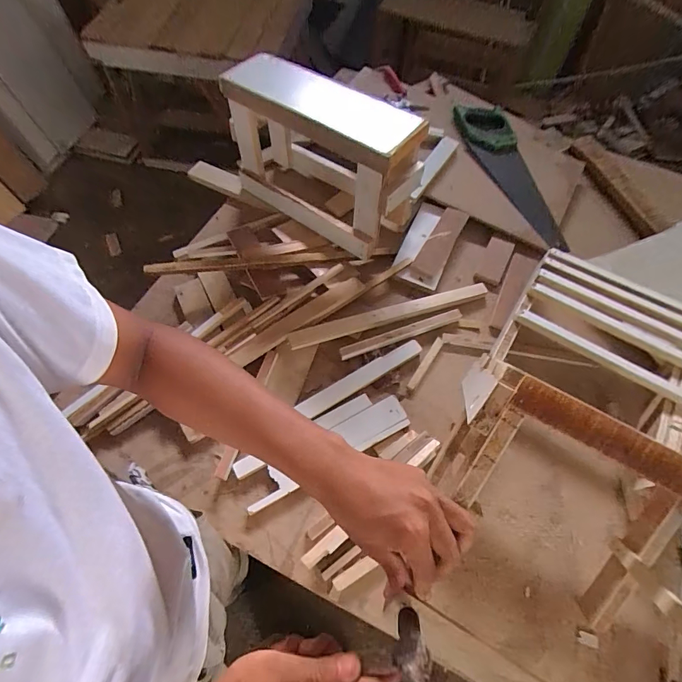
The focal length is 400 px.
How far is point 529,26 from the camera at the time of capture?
1573 mm

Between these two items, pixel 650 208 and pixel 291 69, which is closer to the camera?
pixel 291 69

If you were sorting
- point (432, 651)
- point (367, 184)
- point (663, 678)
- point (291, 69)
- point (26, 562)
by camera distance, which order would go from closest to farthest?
point (26, 562), point (432, 651), point (663, 678), point (291, 69), point (367, 184)

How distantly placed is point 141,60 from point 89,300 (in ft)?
5.940

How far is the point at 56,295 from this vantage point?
302 mm

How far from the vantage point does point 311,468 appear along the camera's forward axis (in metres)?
0.350

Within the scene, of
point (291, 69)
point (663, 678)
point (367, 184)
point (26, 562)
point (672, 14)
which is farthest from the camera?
point (672, 14)

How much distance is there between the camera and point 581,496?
25.32 inches

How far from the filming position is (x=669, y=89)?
1.855 m

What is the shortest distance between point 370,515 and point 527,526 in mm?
423

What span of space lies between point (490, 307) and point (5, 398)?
75.3cm

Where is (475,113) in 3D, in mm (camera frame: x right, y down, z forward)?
(307, -520, 929)

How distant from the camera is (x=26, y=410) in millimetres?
264

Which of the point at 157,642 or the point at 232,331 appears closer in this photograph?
the point at 157,642

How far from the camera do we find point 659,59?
5.916 ft

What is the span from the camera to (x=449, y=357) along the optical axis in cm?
75.0

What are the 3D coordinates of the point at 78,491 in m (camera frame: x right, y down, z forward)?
(-0.200, 0.115, 0.298)

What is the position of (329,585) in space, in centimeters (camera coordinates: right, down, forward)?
(-1.6, 35.5, 56.3)

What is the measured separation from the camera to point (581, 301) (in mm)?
688

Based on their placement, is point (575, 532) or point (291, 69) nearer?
point (575, 532)

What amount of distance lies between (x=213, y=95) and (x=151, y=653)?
2.197 metres

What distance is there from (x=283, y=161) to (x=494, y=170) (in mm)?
493

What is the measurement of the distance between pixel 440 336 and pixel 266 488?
1.370ft
